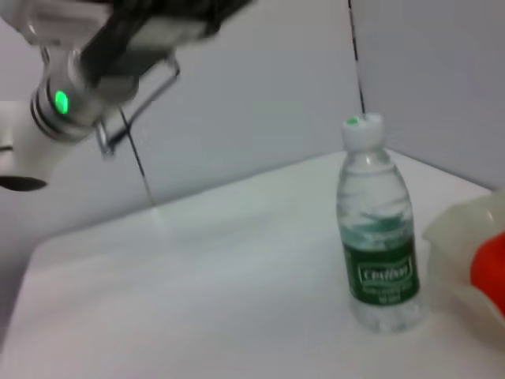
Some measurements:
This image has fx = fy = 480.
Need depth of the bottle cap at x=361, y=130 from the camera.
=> 35.5 cm.
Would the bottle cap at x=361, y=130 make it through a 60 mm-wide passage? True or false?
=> True.
